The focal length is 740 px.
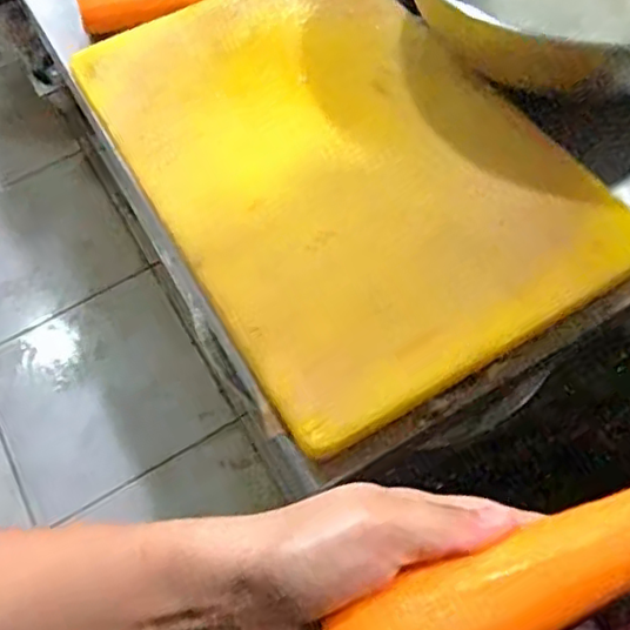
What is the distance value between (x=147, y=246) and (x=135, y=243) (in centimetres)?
3.0

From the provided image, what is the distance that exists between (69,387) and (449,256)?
125.2cm

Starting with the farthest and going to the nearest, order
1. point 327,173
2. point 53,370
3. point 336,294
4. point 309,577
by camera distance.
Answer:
point 53,370, point 327,173, point 336,294, point 309,577

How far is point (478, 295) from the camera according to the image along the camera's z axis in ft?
1.747

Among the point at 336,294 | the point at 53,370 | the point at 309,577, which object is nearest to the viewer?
the point at 309,577

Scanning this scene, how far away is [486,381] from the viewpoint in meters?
0.519

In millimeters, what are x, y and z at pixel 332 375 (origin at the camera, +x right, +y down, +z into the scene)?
(11, 40, 502)

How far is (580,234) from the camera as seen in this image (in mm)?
553

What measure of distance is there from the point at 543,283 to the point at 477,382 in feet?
0.281

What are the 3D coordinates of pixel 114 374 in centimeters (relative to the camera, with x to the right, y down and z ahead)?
(-44.1, 12.8, 162.2)

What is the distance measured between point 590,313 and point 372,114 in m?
0.236

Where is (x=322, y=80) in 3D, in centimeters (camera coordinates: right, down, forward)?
(0.7, -20.5, 62.9)

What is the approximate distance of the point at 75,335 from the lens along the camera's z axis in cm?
159.9

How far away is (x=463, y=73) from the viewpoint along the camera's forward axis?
0.627 metres

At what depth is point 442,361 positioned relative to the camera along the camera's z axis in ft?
1.666

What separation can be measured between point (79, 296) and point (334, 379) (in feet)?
4.028

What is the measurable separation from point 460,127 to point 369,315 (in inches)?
7.72

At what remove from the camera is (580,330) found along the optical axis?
1.820 ft

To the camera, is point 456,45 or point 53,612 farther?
point 456,45

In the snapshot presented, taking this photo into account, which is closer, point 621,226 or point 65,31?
point 621,226

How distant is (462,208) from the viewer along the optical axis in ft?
1.870

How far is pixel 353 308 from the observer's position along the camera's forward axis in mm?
529

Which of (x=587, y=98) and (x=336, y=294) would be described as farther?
(x=587, y=98)
